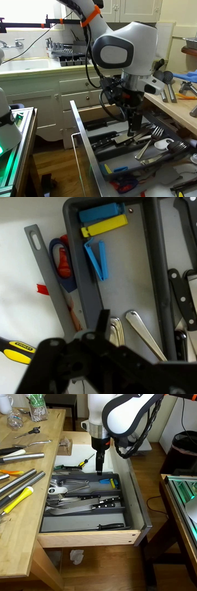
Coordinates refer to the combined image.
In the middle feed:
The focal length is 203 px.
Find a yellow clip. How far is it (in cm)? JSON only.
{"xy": [105, 225], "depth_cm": 27.8}
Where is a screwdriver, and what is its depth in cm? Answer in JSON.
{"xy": [9, 348], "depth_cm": 32.4}
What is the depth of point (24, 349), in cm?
33.0
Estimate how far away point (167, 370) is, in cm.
8.7
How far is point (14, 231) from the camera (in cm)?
29.5
